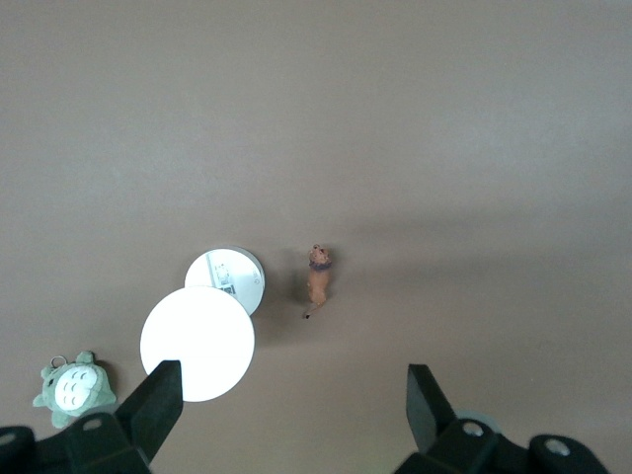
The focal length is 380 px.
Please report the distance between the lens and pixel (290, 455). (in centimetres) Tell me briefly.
Pixel (290, 455) is at a depth of 65.8 cm.
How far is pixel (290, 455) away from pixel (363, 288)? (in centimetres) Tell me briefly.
The distance separating pixel (290, 455) and pixel (363, 288) is roughly 31.9 cm.
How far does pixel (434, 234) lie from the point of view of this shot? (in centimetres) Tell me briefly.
Pixel (434, 234) is at a depth of 62.2 cm.
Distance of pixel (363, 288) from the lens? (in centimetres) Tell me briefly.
The distance between the lens and pixel (363, 288) is 62.7 cm.
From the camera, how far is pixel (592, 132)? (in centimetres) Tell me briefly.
Along the camera's viewing axis, pixel (592, 132) is 61.6 cm out.
